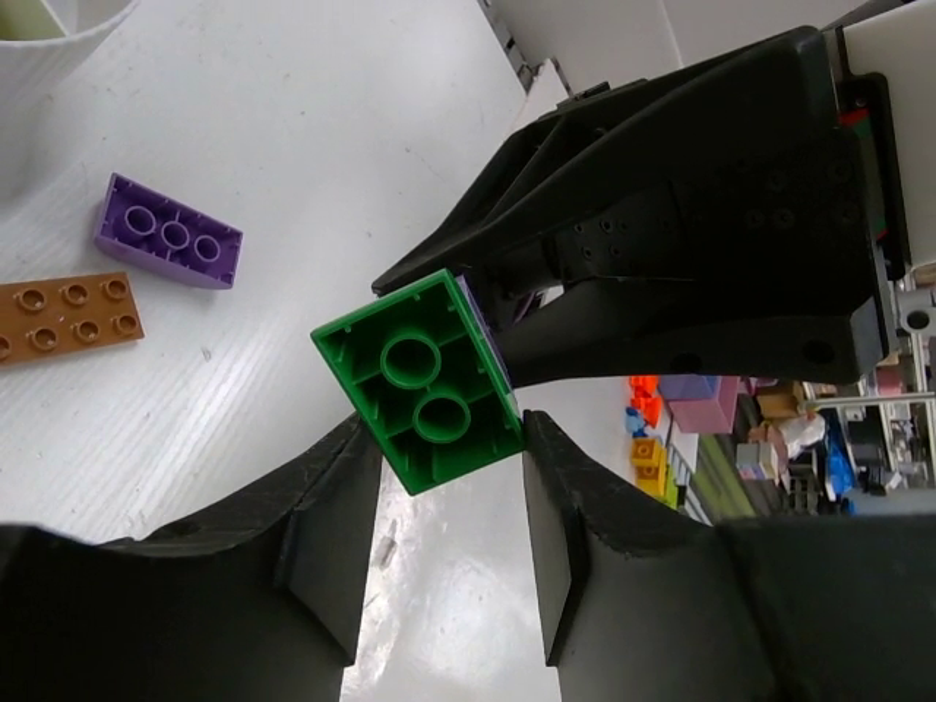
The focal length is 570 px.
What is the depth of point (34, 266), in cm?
23.8
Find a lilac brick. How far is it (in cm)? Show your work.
Pixel: (148, 230)
Opposite edges: (154, 272), (183, 205)
Size in the image = √((183 − 154)² + (272 − 205)²) = 73 px
Real size ≈ 3.5 cm
Distance from the camera = focal length × real size / size in the image = 570 × 3.5 / 73 = 27.3 cm
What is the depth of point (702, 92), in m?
0.124
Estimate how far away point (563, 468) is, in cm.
9.9
